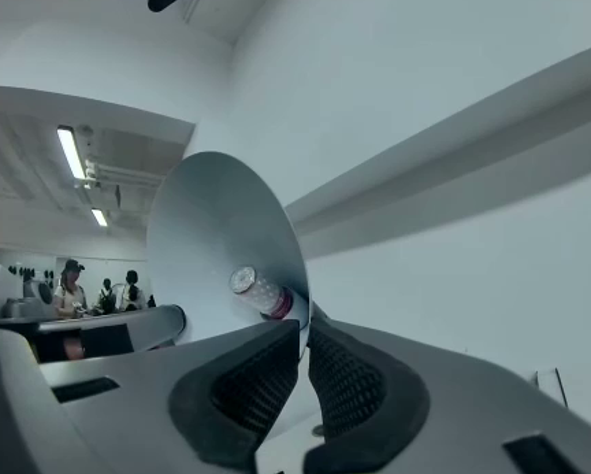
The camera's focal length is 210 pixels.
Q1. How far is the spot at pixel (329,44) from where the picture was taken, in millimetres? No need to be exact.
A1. 482

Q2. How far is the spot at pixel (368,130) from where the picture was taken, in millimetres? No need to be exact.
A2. 391

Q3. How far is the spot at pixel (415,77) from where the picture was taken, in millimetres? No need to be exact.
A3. 301

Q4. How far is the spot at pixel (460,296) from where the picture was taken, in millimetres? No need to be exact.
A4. 376

